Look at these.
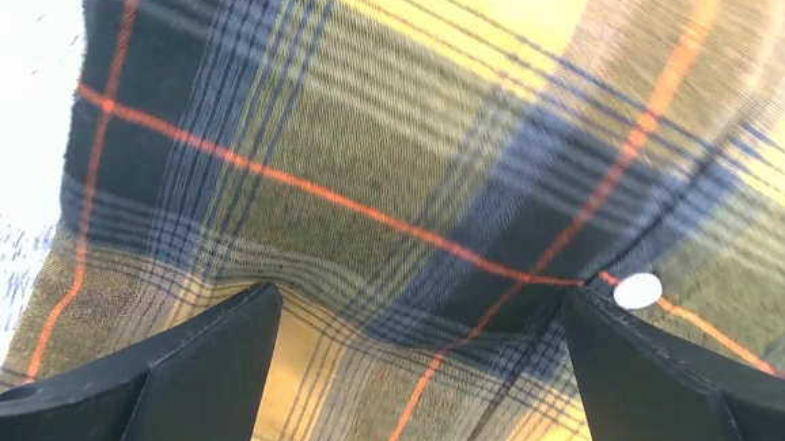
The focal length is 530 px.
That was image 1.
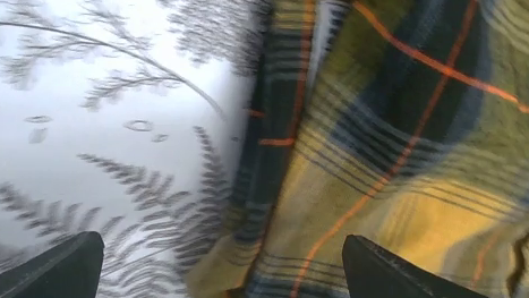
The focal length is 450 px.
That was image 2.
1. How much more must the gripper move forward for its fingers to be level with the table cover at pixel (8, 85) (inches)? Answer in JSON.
{"answer_in": 1.2}
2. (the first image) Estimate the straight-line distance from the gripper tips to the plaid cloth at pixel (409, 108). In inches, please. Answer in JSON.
{"answer_in": 2.1}
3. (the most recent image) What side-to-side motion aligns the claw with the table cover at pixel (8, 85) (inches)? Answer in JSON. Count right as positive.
{"right_in": -2.6}
